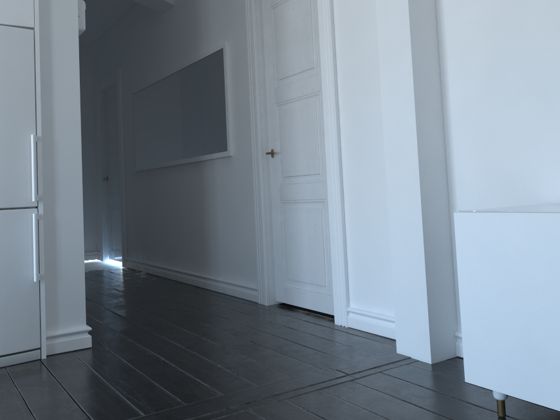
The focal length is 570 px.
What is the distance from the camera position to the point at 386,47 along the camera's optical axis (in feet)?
9.26

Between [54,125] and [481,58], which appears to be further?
[54,125]

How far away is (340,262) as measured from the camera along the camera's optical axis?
11.6 feet

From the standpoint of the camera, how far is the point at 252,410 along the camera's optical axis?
2.28 m

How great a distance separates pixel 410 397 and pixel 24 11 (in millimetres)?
2749

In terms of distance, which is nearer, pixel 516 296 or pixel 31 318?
pixel 516 296

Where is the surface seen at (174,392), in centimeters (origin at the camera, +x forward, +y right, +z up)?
(251, -45, -78)

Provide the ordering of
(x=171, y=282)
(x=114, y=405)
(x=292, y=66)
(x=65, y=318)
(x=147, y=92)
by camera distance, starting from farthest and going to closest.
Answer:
1. (x=147, y=92)
2. (x=171, y=282)
3. (x=292, y=66)
4. (x=65, y=318)
5. (x=114, y=405)

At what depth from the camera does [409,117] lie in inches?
107

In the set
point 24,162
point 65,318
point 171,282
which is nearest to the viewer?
point 24,162

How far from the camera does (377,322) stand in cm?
330

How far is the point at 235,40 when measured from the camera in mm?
4500

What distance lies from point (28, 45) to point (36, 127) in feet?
1.48

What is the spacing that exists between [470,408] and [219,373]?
113 cm

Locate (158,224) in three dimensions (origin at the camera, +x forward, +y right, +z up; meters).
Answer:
(6.11, -1.31, -0.15)

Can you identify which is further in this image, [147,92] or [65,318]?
[147,92]

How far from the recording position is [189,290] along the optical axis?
511cm

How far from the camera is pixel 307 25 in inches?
149

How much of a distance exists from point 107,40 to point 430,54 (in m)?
5.74

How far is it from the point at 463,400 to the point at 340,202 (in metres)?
1.47

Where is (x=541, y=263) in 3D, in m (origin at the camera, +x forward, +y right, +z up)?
(1.83, 0.83, -0.17)

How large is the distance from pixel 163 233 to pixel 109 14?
9.40 feet

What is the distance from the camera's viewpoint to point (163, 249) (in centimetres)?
600
